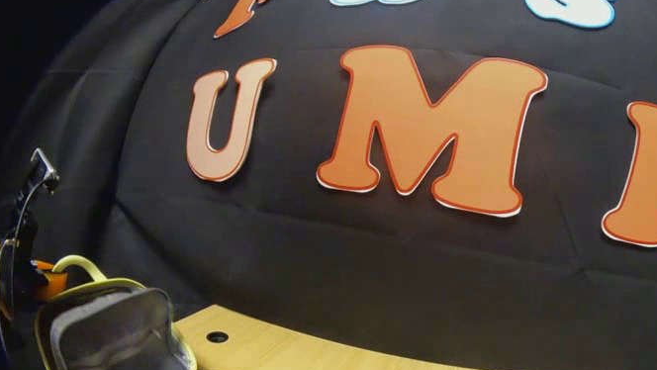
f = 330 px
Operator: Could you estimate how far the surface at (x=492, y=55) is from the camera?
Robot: 0.47 m
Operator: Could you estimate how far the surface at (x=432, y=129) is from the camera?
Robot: 0.51 m
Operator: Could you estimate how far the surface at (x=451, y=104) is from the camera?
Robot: 0.49 m
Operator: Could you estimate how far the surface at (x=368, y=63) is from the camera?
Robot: 0.56 m
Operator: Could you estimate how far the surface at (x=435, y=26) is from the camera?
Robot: 0.52 m
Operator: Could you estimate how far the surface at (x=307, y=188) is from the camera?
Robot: 0.62 m
